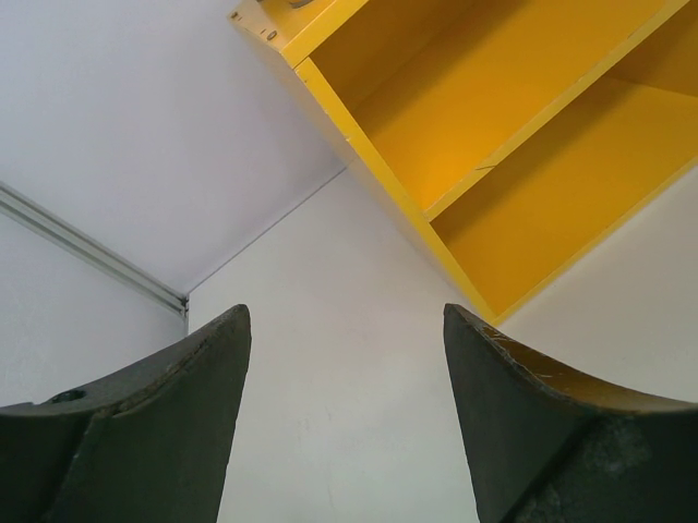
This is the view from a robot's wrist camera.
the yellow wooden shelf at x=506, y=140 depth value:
32.6 centimeters
